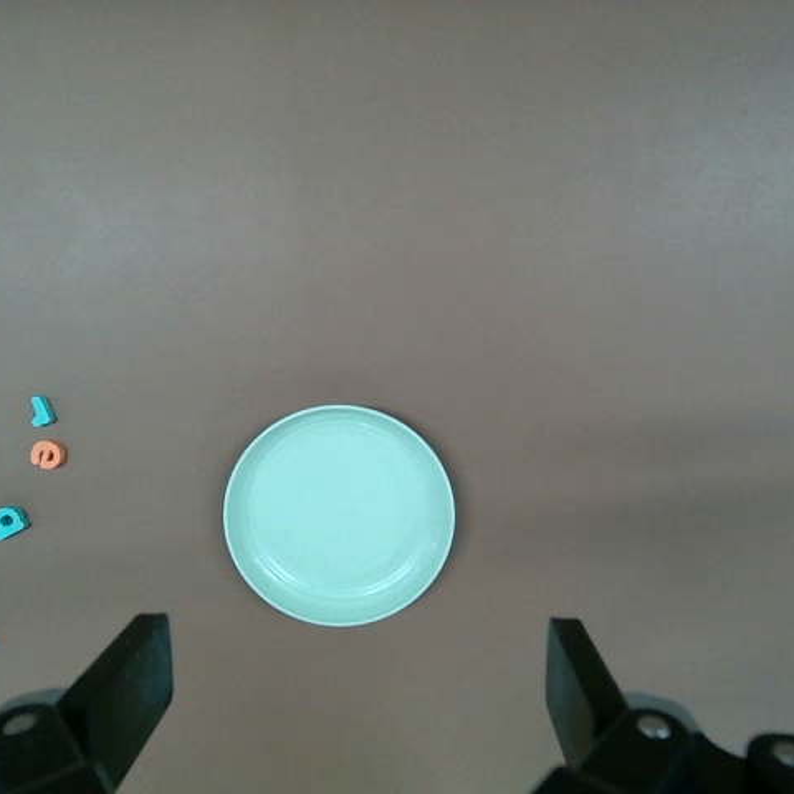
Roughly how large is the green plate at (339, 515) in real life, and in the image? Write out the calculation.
True size ≈ 19.9 cm
Edges: (224, 516), (455, 516)
Size in the image = 455 − 224 = 231 px
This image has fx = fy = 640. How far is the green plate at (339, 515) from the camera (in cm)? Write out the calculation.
Distance from the camera = focal length × true size ÷ size in the image = 640 × 19.9 ÷ 231 = 55.1 cm
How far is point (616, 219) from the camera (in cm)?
54.0
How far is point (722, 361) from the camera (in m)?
0.560
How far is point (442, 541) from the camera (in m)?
0.560
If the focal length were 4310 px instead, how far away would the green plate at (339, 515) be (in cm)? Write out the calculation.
Distance from the camera = focal length × true size ÷ size in the image = 4310 × 19.9 ÷ 231 = 371.3 cm
